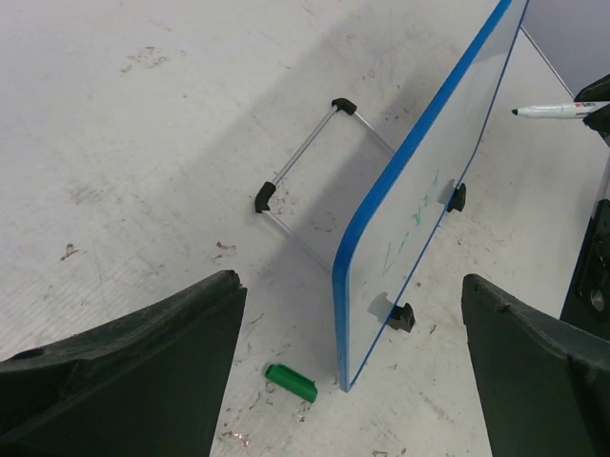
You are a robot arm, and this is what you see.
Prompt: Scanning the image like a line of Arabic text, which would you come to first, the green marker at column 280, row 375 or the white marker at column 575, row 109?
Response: The white marker.

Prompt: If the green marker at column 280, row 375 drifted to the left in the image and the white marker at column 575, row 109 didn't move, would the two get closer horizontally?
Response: No.

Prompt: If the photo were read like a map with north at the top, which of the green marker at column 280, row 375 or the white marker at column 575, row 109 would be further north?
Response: The white marker.

